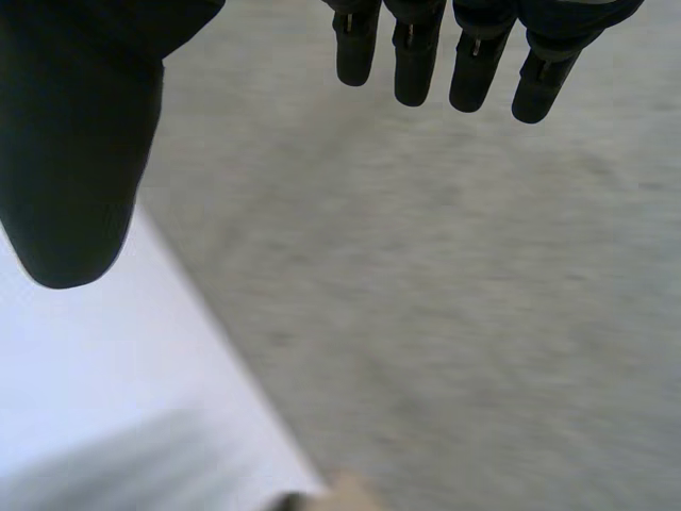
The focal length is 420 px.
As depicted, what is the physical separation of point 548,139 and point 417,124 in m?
0.183

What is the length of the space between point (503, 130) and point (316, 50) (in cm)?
32.4

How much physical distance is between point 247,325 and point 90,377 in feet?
0.960

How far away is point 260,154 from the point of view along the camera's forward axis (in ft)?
2.214

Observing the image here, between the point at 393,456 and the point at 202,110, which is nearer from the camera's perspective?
the point at 393,456

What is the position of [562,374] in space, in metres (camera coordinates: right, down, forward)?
(0.289, 0.157, 0.533)

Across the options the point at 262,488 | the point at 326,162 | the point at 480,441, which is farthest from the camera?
the point at 326,162

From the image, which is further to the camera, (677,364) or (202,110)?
(202,110)

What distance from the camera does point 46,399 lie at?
0.998 ft

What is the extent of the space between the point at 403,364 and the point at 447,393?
68 mm

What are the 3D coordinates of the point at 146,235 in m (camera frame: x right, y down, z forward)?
(-0.297, -0.025, 0.652)

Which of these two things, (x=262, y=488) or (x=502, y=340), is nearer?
(x=262, y=488)

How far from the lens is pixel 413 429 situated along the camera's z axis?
563 millimetres

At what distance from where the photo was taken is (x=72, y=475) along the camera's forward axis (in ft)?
0.930

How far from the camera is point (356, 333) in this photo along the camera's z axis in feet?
1.965

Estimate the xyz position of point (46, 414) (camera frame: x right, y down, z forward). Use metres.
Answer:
(-0.208, 0.116, 0.297)

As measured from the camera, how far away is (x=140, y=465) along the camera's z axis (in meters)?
0.335

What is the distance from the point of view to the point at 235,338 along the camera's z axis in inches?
25.12

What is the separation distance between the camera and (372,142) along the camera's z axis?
63.6cm

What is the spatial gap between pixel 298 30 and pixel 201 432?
24.38 inches

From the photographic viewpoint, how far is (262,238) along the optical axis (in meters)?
0.652

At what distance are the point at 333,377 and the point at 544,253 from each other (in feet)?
1.099

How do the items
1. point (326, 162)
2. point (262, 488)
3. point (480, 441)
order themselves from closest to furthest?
point (262, 488), point (480, 441), point (326, 162)
